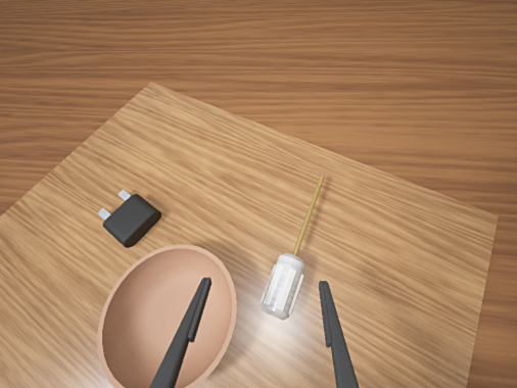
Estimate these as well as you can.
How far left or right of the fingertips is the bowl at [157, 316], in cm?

left by 7.9 cm

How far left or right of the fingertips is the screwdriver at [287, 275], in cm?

right by 1.3 cm

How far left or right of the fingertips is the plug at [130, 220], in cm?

left by 11.8 cm

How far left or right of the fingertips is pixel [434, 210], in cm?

right by 13.4 cm

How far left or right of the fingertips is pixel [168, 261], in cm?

left by 7.7 cm

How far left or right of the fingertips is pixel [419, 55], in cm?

right by 17.1 cm

